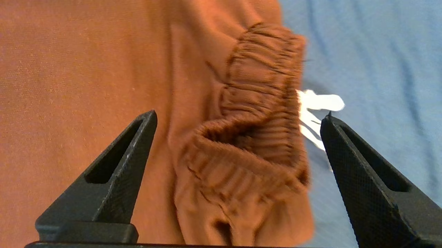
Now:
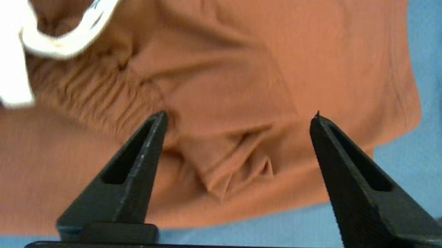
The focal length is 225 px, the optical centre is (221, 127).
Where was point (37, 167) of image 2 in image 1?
out of view
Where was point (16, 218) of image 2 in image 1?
out of view
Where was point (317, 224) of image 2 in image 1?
out of view
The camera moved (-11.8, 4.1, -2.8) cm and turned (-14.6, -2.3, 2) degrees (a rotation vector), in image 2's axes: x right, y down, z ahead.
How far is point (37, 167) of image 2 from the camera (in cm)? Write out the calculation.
Same point in image 1: out of view, so can't triangulate
Depth by eye ~ 17.3 cm
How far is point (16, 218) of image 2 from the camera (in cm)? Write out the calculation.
Same point in image 1: out of view, so can't triangulate
Depth by eye ~ 17.3 cm
